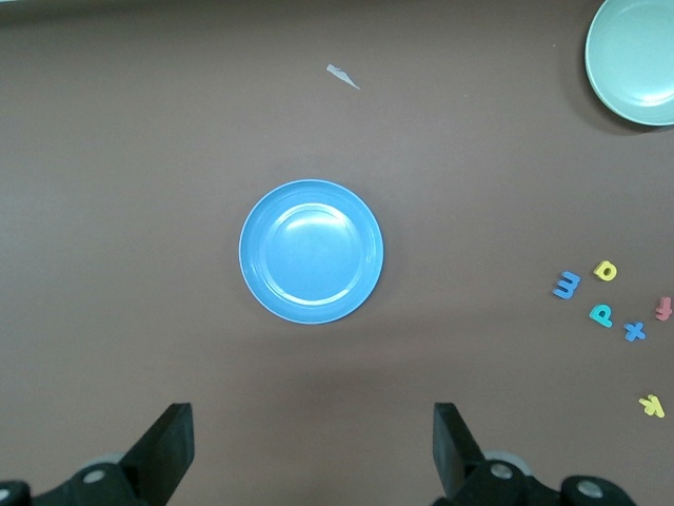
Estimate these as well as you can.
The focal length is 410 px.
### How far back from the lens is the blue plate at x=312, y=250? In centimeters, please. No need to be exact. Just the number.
58

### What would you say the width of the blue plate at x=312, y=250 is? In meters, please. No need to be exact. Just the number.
0.20

